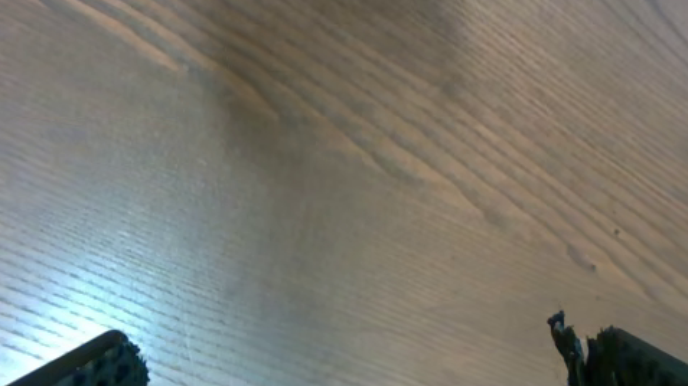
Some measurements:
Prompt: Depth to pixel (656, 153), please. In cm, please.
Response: 37.8 centimeters

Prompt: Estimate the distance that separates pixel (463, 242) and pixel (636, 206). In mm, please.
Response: 165 millimeters

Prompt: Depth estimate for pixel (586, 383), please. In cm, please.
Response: 9.1 centimeters

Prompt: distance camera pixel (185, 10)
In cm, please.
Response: 27.1 centimeters

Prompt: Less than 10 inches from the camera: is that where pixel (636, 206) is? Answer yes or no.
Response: no

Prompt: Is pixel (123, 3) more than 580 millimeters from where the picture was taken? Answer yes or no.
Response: no

